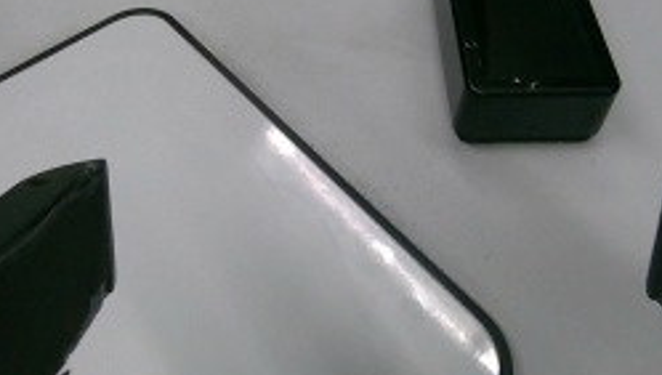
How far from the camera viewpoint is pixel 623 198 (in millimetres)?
188

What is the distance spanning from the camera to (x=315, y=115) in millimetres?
210

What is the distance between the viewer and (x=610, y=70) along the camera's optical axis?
0.182 m

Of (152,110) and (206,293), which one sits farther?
(152,110)

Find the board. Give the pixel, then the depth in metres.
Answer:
(158, 259), 0.178 metres

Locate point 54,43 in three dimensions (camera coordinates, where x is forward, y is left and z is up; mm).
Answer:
(237, 117, 61)

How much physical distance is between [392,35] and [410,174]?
0.067 meters

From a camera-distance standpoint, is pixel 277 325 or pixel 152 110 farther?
pixel 152 110

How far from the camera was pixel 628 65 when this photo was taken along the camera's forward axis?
0.218 metres

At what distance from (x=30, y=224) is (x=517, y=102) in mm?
152

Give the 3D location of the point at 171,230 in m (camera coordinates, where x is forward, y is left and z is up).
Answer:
(0.183, 0.050, -0.013)

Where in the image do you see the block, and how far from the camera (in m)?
(517, 6), 0.198 m

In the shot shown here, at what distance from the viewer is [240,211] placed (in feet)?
0.609

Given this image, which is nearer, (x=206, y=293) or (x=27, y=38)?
(x=206, y=293)

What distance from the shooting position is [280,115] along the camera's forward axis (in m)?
0.210

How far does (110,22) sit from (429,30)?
13.3cm

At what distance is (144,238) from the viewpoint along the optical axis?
0.182m

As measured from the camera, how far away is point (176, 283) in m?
0.174

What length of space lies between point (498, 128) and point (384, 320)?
0.075 meters
